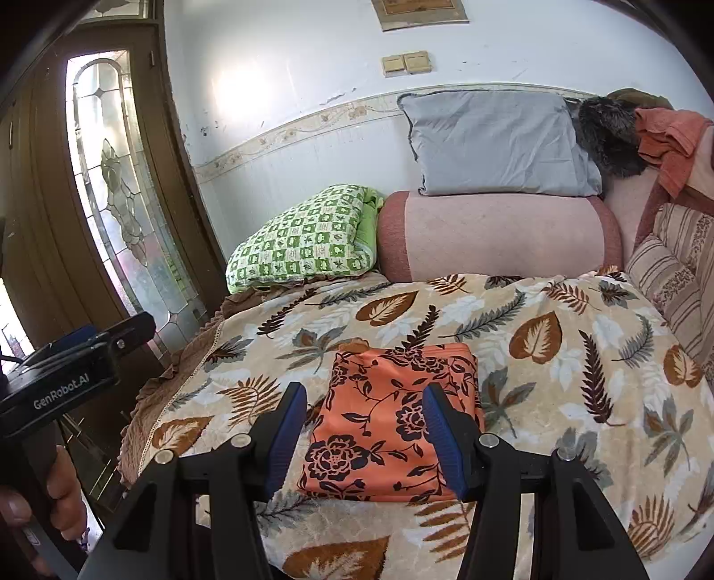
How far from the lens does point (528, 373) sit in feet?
1.359

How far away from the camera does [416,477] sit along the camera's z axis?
26.2 centimetres

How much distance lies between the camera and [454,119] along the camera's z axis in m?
0.666

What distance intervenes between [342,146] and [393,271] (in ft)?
1.809

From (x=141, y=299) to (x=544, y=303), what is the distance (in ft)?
4.451

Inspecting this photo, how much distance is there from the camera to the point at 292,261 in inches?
30.84

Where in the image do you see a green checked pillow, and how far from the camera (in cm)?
(304, 240), 77.8 cm

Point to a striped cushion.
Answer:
[674, 276]

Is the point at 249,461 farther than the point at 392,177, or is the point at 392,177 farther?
the point at 392,177

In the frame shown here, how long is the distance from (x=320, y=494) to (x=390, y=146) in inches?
40.77

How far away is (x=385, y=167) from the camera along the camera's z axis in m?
0.921

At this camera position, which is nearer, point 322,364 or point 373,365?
point 373,365

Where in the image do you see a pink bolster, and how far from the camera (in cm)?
(495, 231), 68.0 cm

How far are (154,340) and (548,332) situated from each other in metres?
1.324

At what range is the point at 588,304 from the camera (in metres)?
0.477

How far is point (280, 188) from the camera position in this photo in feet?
3.532

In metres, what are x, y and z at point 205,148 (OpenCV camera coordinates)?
(-0.776, -0.824, 1.014)

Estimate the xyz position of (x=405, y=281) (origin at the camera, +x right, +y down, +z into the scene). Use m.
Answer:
(0.131, -0.096, 0.808)

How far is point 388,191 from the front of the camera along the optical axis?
97.4 cm

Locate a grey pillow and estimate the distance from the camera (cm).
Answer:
(495, 142), 65.3 cm

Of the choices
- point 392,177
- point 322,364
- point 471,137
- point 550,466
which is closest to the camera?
point 550,466
